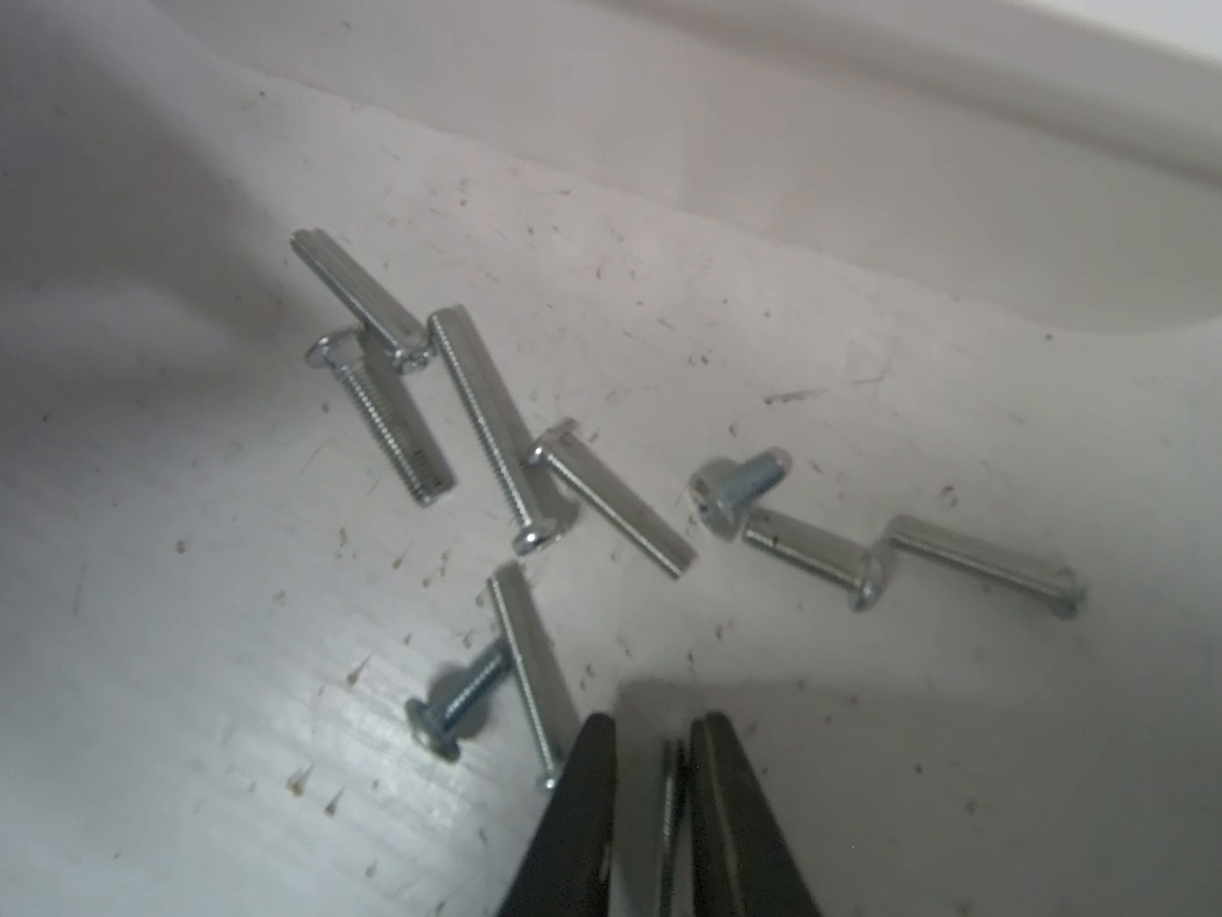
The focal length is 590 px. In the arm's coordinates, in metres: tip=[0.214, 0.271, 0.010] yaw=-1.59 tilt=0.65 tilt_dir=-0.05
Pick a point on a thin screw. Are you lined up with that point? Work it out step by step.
Thin screw: pixel (669, 795)
Where the gripper would land if lowered straight down: (651, 734)
Offset right in the picture ≈ 0.003 m
Offset up in the picture ≈ -0.009 m
Picture right, in the arm's axes = (cos(yaw), sin(yaw)) = (cos(-1.59), sin(-1.59)) = (-0.019, -1.000)
Picture up, in the arm's axes = (-sin(yaw), cos(yaw)) = (1.000, -0.019)
Move = offset right × picture right + offset up × picture up = 0.003 × (-0.019, -1.000) + (-0.009) × (1.000, -0.019) = (-0.009, -0.003) m
Goal = tip + move = (0.214, 0.271) + (-0.009, -0.003) = (0.205, 0.268) m
Length of the move = √((-0.009)² + (-0.003)²) = 0.009 m
Lined up (within 0.02 m)? 0.009 < 0.02, so yes
